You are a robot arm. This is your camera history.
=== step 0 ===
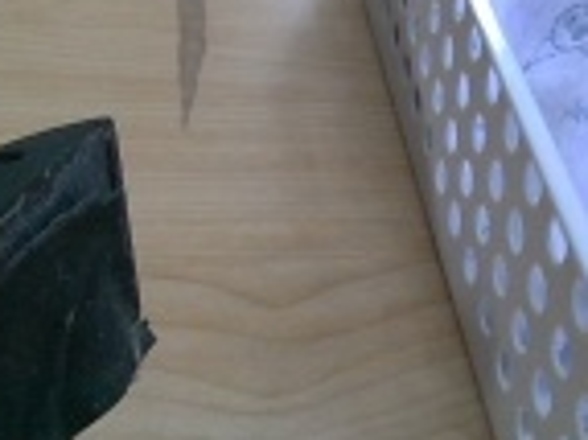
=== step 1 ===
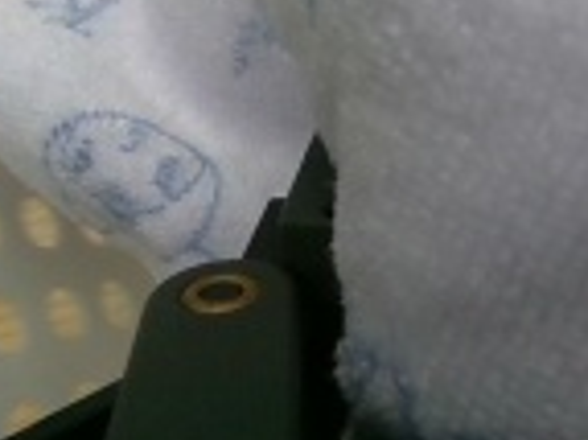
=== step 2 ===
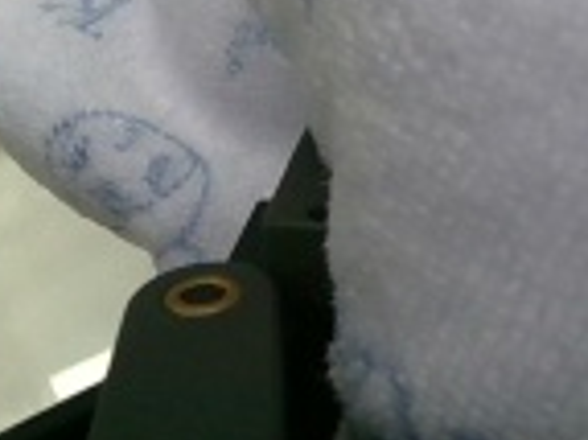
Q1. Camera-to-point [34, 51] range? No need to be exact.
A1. 5 inches

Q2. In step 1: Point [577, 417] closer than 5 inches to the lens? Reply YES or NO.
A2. YES

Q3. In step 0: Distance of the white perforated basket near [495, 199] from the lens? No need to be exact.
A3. 8 inches

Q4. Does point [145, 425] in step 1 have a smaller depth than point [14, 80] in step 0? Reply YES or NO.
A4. YES

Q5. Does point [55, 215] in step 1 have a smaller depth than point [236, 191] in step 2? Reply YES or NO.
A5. NO

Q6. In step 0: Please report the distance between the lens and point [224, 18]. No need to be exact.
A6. 12 inches

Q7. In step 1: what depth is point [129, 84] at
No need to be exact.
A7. 5 inches

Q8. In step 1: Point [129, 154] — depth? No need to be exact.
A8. 5 inches

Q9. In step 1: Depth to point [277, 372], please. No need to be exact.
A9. 3 inches

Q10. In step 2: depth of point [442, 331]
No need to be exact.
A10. 3 inches

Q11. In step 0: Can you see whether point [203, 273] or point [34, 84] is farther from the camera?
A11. Point [34, 84]

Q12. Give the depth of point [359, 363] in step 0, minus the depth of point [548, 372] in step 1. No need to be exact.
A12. 6 inches

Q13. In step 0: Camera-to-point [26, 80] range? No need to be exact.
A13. 11 inches

